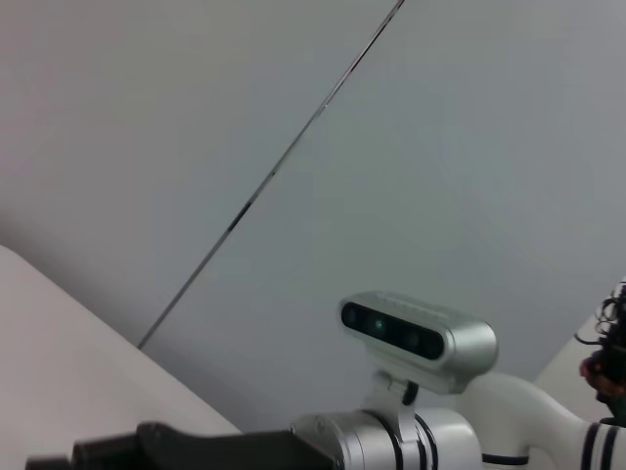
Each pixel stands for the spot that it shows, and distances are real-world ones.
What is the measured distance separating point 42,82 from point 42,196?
0.425ft

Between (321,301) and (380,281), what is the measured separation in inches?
2.84

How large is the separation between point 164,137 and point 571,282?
19.07 inches

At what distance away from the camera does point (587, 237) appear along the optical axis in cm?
66.1

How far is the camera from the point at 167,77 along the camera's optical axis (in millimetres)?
671

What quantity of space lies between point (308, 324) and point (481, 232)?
221 millimetres

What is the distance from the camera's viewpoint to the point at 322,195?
0.672 metres

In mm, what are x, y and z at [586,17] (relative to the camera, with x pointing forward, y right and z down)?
(631, 293, -233)

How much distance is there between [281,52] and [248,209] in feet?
0.579

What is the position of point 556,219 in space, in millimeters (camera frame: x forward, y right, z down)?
(660, 274, -21)

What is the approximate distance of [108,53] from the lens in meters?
0.674

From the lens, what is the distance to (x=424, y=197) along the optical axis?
664 millimetres

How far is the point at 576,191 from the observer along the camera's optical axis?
655mm

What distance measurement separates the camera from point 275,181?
67.5 cm

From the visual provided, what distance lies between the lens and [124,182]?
690 millimetres

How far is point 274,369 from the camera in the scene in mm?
701

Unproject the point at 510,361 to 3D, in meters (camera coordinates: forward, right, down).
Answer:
(0.685, 0.232, 0.140)

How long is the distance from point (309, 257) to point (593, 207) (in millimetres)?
315
